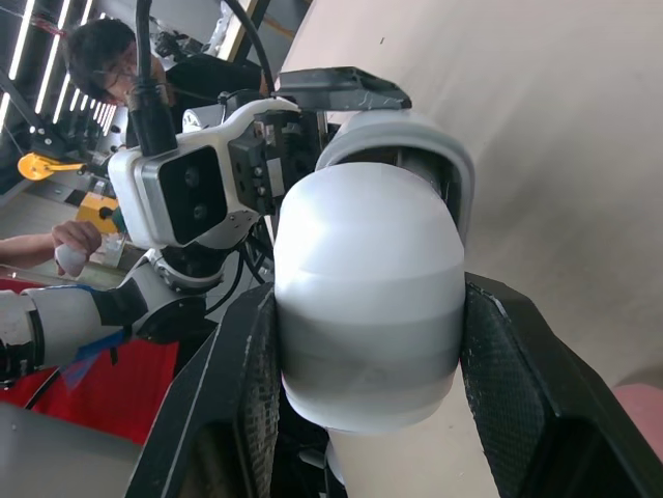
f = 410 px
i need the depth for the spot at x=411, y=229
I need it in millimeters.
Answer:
81 millimeters
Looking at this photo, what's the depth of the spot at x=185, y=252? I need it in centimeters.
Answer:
33.5 centimeters
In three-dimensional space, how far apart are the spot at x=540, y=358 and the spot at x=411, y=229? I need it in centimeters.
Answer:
3.2 centimeters
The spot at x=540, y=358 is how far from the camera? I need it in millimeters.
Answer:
63 millimeters
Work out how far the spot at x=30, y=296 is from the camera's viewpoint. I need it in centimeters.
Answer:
30.7 centimeters
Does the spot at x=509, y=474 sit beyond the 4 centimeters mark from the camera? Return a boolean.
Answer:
True
